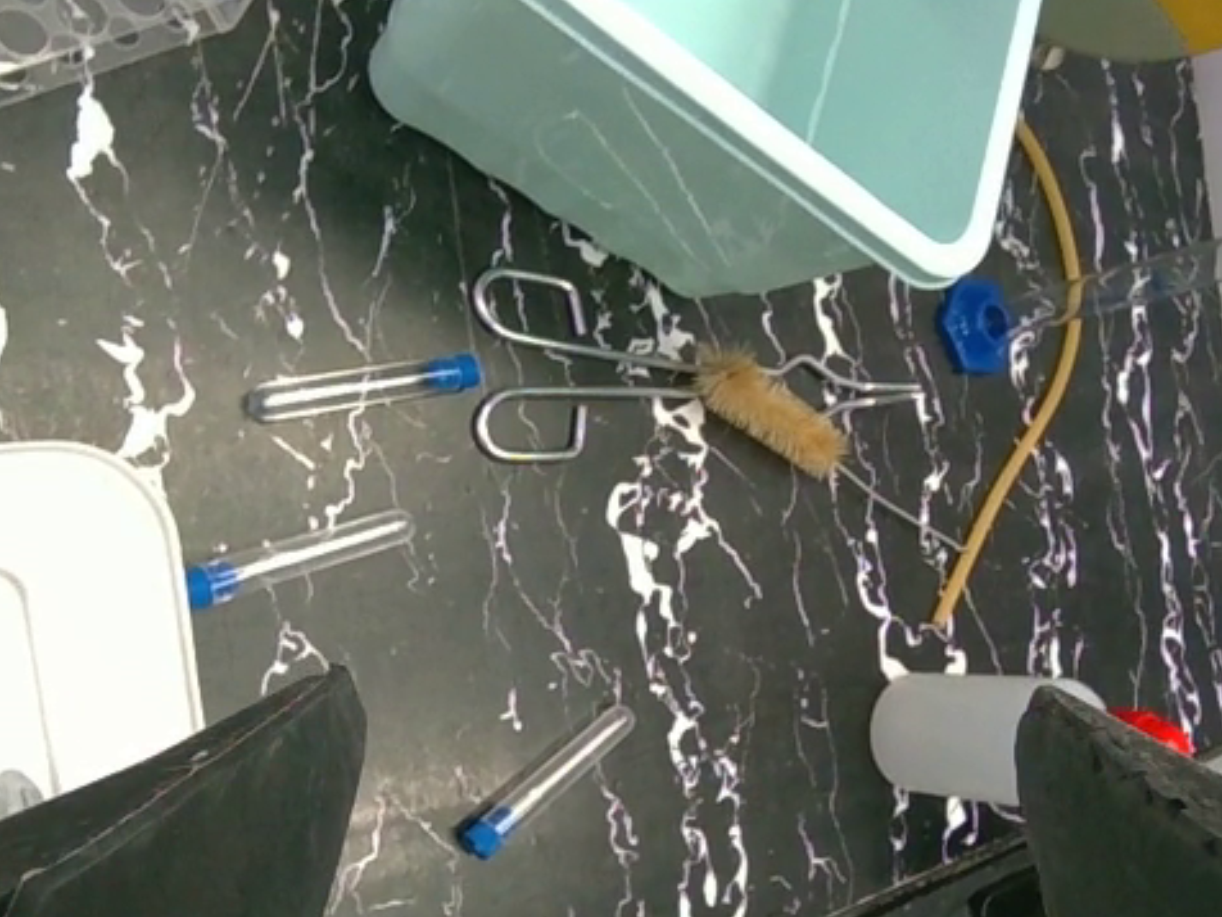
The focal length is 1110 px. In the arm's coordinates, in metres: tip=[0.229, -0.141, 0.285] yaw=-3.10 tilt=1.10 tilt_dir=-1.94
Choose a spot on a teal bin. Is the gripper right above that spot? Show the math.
Teal bin: pixel (673, 139)
Where the gripper would land: (186, 652)
Offset right in the image ≈ 0.115 m
Offset up in the image ≈ 0.162 m
Image right, in the arm's axes = (cos(yaw), sin(yaw)) = (cos(-3.10), sin(-3.10)) = (-0.999, -0.042)
Image up, in the arm's axes = (-sin(yaw), cos(yaw)) = (0.042, -0.999)
Move = offset right × image right + offset up × image up = 0.115 × (-0.999, -0.042) + 0.162 × (0.042, -0.999) = (-0.108, -0.167) m
Target = tip + move = (0.229, -0.141) + (-0.108, -0.167) = (0.121, -0.308) m
Length of the move = √((-0.108)² + (-0.167)²) = 0.199 m
Lined up (within 0.02 m)? 0.199 ≥ 0.02, so no
